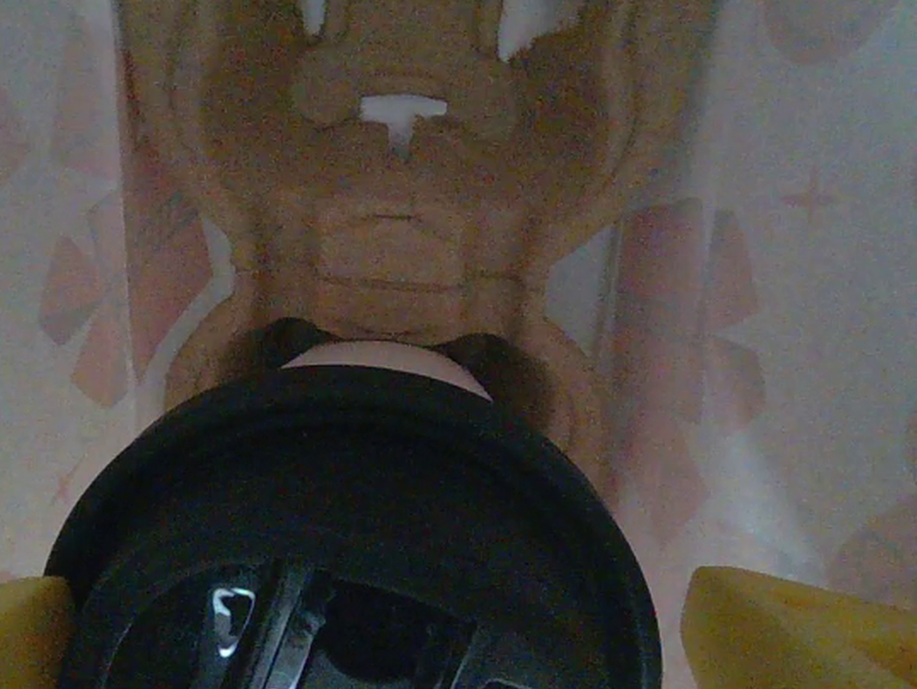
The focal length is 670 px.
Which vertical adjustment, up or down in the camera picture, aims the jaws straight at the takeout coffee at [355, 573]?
Up.
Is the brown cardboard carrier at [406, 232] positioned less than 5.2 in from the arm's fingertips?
Yes.
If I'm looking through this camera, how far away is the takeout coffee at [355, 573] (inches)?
2.9 in.
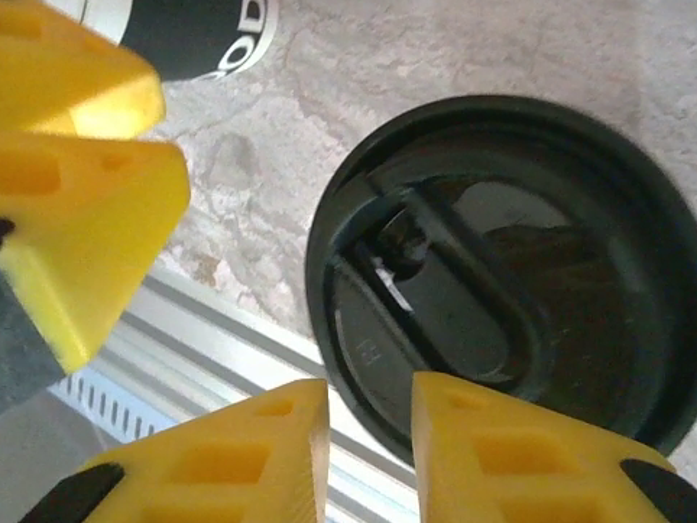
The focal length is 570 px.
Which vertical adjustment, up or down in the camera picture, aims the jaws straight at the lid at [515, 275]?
Up.
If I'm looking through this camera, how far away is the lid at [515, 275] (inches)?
4.1 in.
